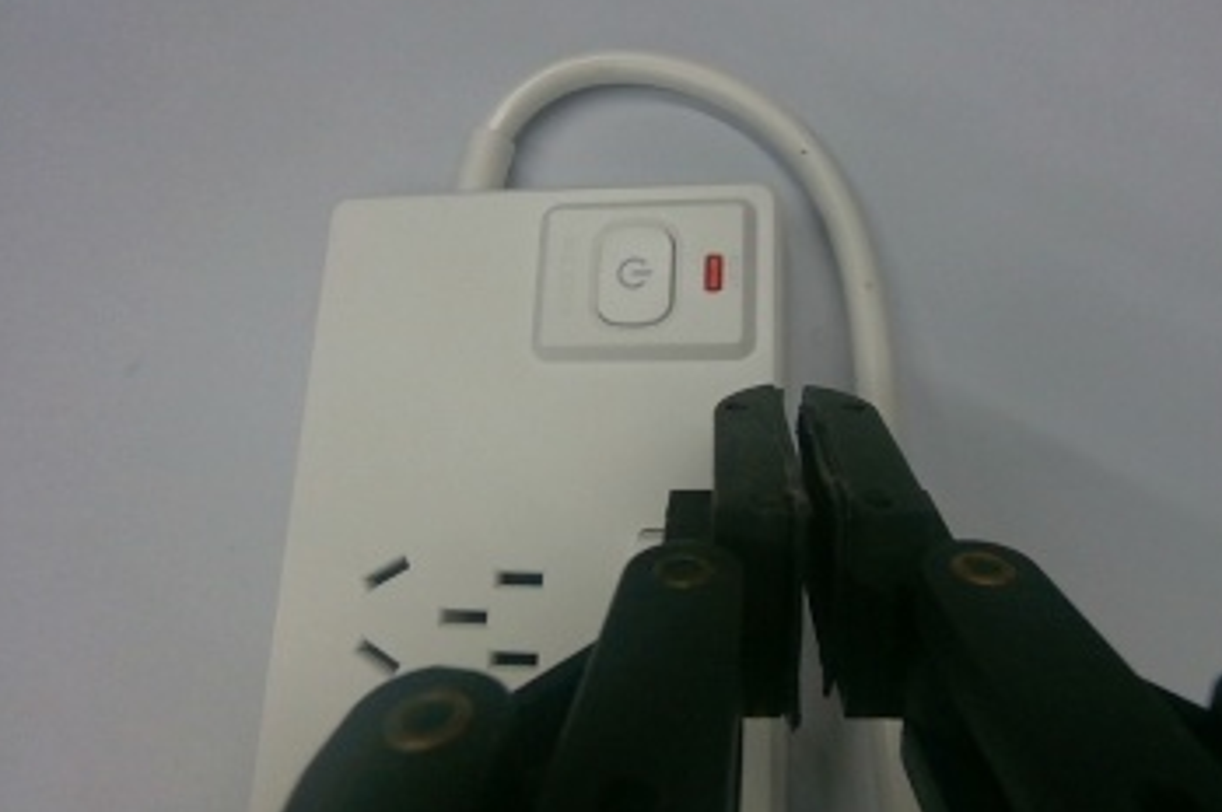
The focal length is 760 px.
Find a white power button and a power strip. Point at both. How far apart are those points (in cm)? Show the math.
White power button: pixel (635, 253), depth ~ 13.4 cm
Power strip: pixel (547, 323), depth ~ 13.3 cm
Difference across the image ~ 2.0 cm
Depth difference = 13.4 - 13.3 = 0.1 cm
Total distance = sqrt(difference across the image**2 + depth difference**2) = sqrt(2.0**2 + 0.1**2) = 2.0 cm
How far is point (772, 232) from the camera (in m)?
0.134
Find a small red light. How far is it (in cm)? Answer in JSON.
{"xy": [712, 257], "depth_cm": 13.3}
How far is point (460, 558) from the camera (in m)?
0.125
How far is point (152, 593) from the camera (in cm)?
15.6
